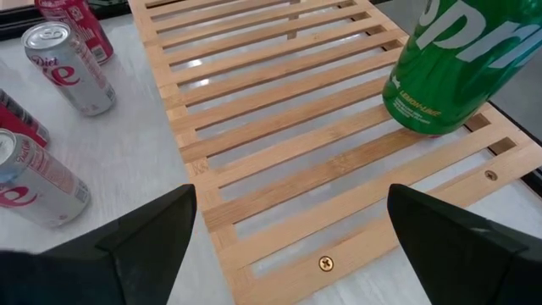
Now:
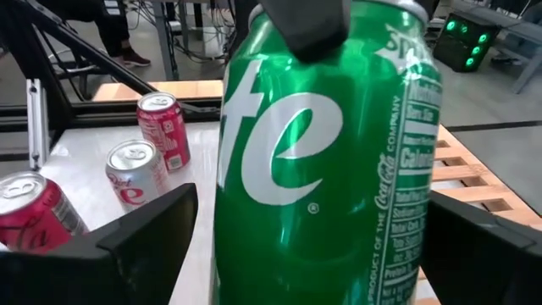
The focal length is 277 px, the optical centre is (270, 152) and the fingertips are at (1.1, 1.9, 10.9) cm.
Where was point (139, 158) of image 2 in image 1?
[56, 37]
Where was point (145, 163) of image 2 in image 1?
[64, 39]
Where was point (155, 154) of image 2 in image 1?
[71, 33]
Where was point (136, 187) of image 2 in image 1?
[66, 65]
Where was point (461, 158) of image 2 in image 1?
out of view
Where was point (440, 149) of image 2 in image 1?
out of view
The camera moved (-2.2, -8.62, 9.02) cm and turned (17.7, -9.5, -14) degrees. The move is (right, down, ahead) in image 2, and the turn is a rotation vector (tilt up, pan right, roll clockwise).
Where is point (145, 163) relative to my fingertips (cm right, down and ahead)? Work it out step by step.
Match in image 1: (64, 39)
Lens distortion: small
Without the rotation = (64, 39) rotated by (-17.7, 9.5, 14) degrees = (159, 102)
Parallax in y = 102 - 163 = -61 px
Pixels from centre = 102 - 152 = -50 px
Depth = (focal length * move down - pixels from centre * move ahead) / parallax = (277 * (-8.62) - (-50) * 9.02) / (-61) = (-2387.74 - (-451)) / (-61) = -1936.74 / (-61) = 31.7 cm
Right of the camera ≈ -14.5 cm
Down from the camera ≈ 1.2 cm
From the fingertips = (right, down, depth) - fingertips = (-14.5, 1.2, 31.7) - (1.1, 1.9, 10.9) = (-15.6, -0.7, 20.8) cm
Would the fingertips close on that exact spot? no
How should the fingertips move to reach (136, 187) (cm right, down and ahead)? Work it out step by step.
Match in image 1: (66, 65)
Lens distortion: small
Without the rotation = (66, 65) rotated by (-17.7, 9.5, 14) degrees = (152, 122)
Parallax in y = 122 - 187 = -65 px
Pixels from centre = 122 - 152 = -30 px
Depth = (focal length * move down - pixels from centre * move ahead) / parallax = (277 * (-8.62) - (-30) * 9.02) / (-65) = (-2387.74 - (-270.6)) / (-65) = -2117.14 / (-65) = 32.6 cm
Right of the camera ≈ -15.9 cm
Down from the camera ≈ 4.2 cm
From the fingertips = (right, down, depth) - fingertips = (-15.9, 4.2, 32.6) - (1.1, 1.9, 10.9) = (-17.0, 2.3, 21.7) cm
Would the fingertips close on that exact spot? no
